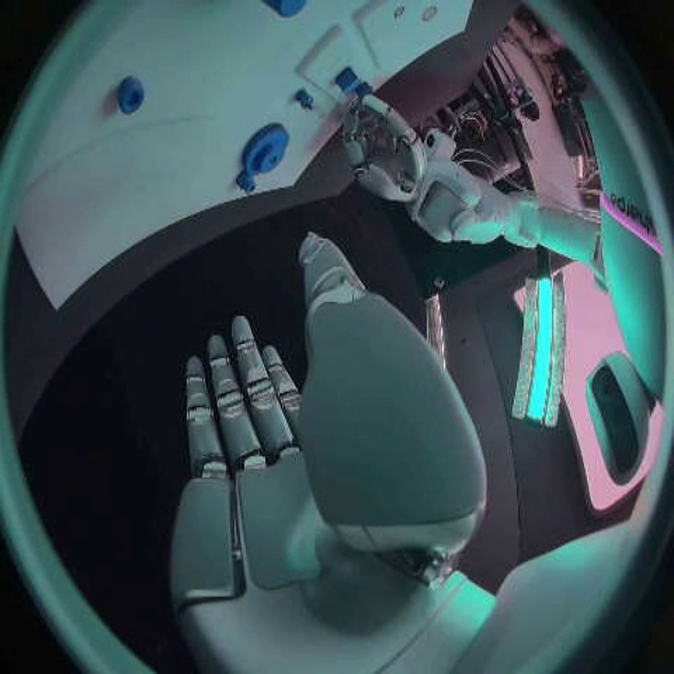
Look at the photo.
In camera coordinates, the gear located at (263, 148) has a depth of 164 millimetres.
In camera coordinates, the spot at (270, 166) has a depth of 189 millimetres.
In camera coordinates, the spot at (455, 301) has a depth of 2475 millimetres.
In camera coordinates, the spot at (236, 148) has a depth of 147 millimetres.
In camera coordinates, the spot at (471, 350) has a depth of 1918 millimetres.
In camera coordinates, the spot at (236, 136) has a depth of 133 millimetres.
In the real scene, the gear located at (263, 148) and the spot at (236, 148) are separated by 31 millimetres, point to point.
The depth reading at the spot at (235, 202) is 243 millimetres.
